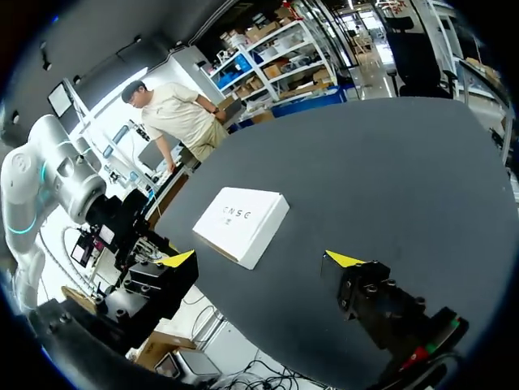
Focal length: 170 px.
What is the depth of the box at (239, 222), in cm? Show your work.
Real size: about 14.1 cm
Endpoints: (220, 252), (261, 190)
Apparent size = sqrt((261 - 220)^2 + (252 - 190)^2) = 74 px
Depth = focal length * real size / apparent size = 170 * 14.1 / 74 = 32.4 cm
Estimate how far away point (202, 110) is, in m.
1.333
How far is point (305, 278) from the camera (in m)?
0.215
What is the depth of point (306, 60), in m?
1.975
